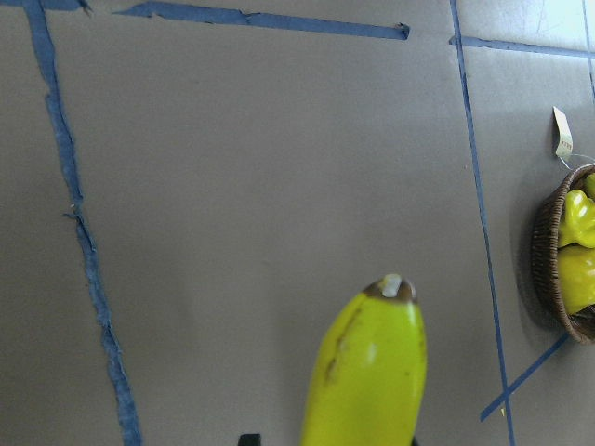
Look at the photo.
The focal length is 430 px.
Depth to the point at (x=327, y=228), please. Report lengths in centimetres. Return JSON. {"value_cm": 33.1}
Depth to the point at (x=289, y=402), please. Report lengths in centimetres. Return JSON. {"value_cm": 30.4}
Depth to the point at (x=162, y=205), please. Report lengths in centimetres. Return JSON. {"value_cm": 25.1}
